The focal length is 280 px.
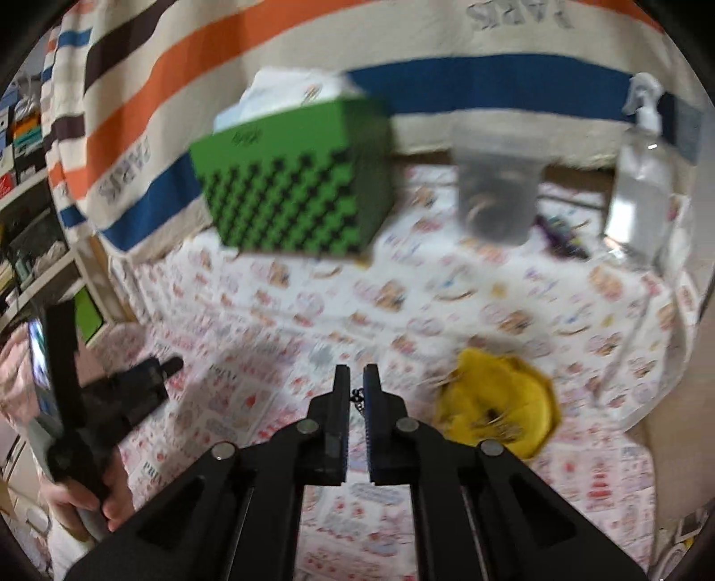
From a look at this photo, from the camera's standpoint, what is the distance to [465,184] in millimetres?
210

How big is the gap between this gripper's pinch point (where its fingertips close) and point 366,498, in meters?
0.14

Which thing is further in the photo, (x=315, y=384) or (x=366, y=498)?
(x=315, y=384)

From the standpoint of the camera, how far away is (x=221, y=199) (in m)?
0.24

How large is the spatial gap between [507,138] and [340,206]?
14.9 cm

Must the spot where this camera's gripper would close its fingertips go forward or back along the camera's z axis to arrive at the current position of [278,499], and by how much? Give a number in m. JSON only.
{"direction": "back", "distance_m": 0.085}

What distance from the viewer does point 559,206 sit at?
242 mm

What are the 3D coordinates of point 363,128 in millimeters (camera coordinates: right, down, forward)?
(7, -144, 195)

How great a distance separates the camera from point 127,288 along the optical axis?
0.49 m

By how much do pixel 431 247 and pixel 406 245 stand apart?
2.2 cm

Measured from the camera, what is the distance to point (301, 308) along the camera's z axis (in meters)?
0.33

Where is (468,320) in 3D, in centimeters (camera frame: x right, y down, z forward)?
(11.5, 1.9, 26.3)

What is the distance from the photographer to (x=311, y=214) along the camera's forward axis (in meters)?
0.22

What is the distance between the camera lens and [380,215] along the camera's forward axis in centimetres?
26.9

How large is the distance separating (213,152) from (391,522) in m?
0.36

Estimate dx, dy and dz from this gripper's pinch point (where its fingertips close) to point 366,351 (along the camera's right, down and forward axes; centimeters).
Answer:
(1.2, 2.3, 19.7)

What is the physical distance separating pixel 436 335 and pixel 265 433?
0.21m

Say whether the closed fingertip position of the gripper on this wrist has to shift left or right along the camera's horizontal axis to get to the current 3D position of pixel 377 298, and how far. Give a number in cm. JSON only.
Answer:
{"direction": "right", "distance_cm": 2.2}

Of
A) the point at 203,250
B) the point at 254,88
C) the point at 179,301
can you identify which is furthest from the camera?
the point at 179,301

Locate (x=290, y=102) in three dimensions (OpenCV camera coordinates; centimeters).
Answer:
(-5.7, -17.3, 18.5)

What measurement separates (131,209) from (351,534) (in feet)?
1.62

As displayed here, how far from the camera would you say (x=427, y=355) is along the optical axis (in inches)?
12.21

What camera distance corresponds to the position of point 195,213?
324 millimetres

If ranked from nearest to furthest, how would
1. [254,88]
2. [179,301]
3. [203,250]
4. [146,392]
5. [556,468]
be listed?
[146,392]
[556,468]
[254,88]
[203,250]
[179,301]

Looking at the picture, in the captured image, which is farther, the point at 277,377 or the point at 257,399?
the point at 277,377

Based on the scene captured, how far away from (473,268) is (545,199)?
0.15m
